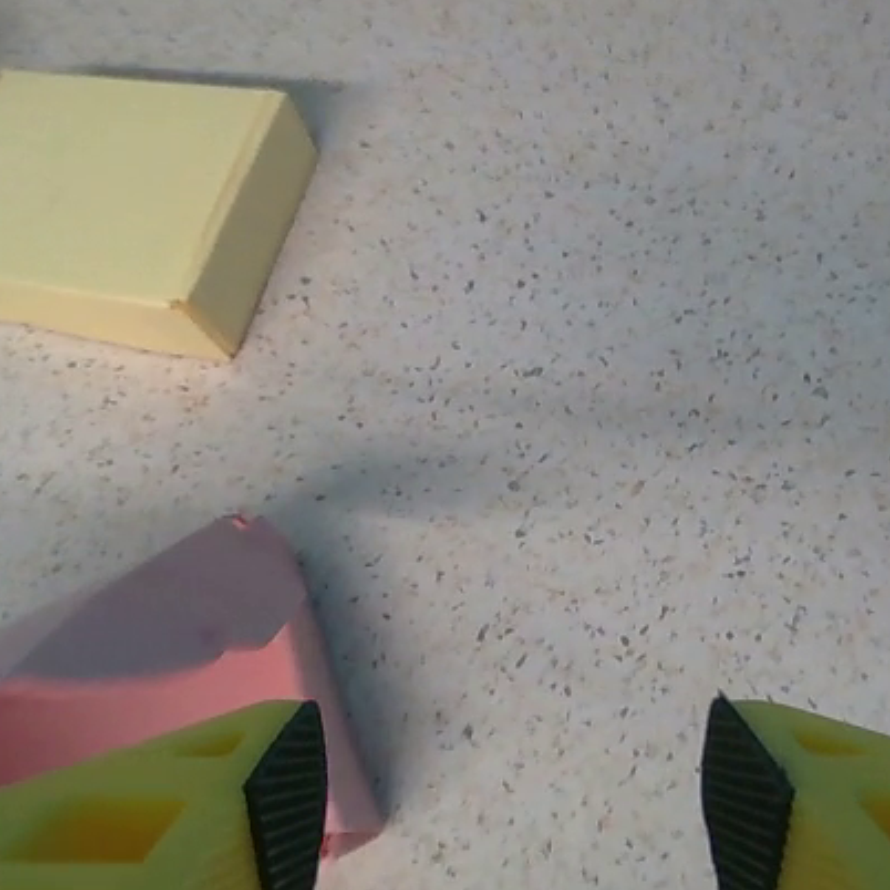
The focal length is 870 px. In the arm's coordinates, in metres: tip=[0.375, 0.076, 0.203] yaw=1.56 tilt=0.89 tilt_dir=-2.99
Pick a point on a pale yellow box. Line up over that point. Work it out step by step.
Pale yellow box: at (96, 207)
Spot straight below the gripper: (637, 777)
Offset right in the image: about -0.197 m
Offset up in the image: about 0.212 m
Image right, in the arm's axes = (cos(yaw), sin(yaw)) = (cos(1.56), sin(1.56)) = (0.011, 1.000)
Image up, in the arm's axes = (-sin(yaw), cos(yaw)) = (-1.000, 0.011)
Move = offset right * image right + offset up * image up = -0.197 * (0.011, 1.000) + 0.212 * (-1.000, 0.011) = (-0.214, -0.195) m
New position = tip + move = (0.375, 0.076) + (-0.214, -0.195) = (0.161, -0.119) m
Length of the move = sqrt((-0.214)^2 + (-0.195)^2) = 0.290 m
Lined up to begin with (within 0.02 m)? 0.290 >= 0.02, so no
